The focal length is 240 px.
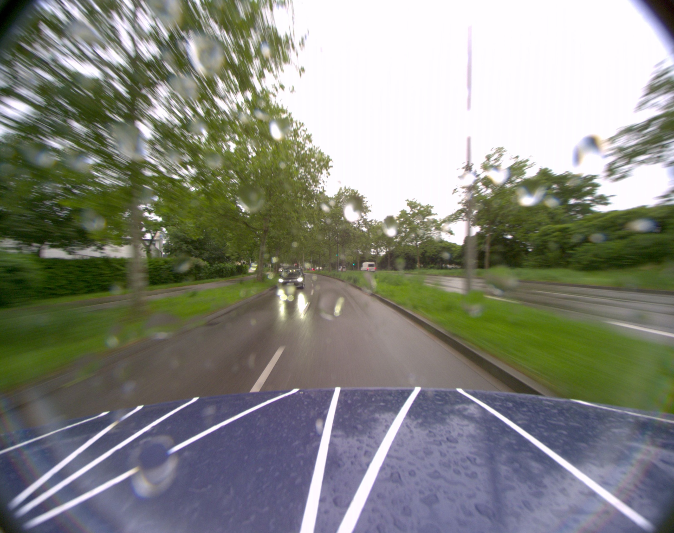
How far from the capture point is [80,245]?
14304 mm

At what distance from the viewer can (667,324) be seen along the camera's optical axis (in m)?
5.71

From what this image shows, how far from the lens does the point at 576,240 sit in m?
22.7

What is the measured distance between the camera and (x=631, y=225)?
816 inches

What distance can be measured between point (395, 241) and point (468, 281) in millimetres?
43711

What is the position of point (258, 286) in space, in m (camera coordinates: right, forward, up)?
(-6.09, 18.09, -1.32)

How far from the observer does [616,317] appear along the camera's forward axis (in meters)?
6.61

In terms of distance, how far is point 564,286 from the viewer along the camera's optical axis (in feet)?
43.8

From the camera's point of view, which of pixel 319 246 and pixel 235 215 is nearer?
pixel 235 215

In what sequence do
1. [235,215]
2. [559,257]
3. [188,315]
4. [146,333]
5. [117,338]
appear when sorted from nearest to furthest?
[117,338] → [146,333] → [188,315] → [235,215] → [559,257]

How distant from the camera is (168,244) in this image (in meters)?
34.0

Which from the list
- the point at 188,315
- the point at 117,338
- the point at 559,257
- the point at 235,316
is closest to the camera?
the point at 117,338

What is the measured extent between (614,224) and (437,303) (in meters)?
24.8

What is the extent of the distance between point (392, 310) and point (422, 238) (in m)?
30.9

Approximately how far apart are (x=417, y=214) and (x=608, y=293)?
28.2 meters

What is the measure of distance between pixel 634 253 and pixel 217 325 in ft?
90.8

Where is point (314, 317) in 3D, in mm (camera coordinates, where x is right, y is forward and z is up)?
(-786, 7777, -1597)

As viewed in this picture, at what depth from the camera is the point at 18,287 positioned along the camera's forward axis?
9.42m

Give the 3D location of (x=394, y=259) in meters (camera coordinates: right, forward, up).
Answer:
(14.35, 60.15, 2.43)

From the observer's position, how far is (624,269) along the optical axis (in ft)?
58.7

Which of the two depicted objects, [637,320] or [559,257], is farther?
[559,257]

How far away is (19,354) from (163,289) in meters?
14.9
